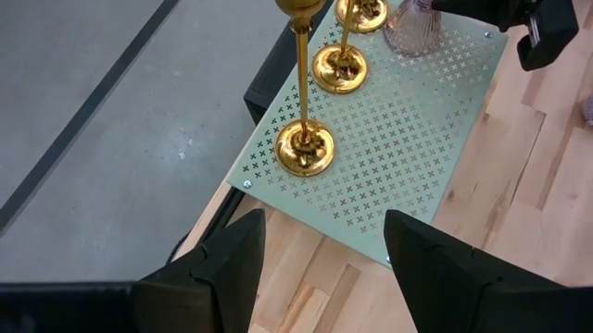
1. What's the remaining forward stroke to the gold candle stick holder located at [306, 148]? (Unit: m)
About 0.217 m.
2. Sideways, where's the gold candle stick holder located at [306, 148] compared to the fingertips? (Unit: m)
0.003 m left, more or less.
